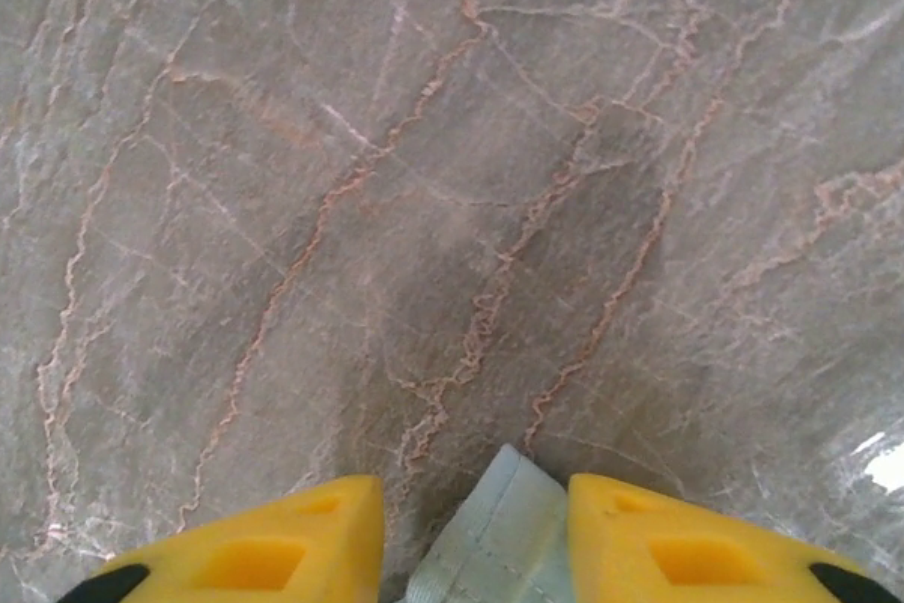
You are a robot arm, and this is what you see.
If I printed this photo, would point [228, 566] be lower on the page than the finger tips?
yes

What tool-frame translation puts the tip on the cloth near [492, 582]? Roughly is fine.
2 mm to the right, 8 mm down, 8 mm back

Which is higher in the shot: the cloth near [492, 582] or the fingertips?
the fingertips

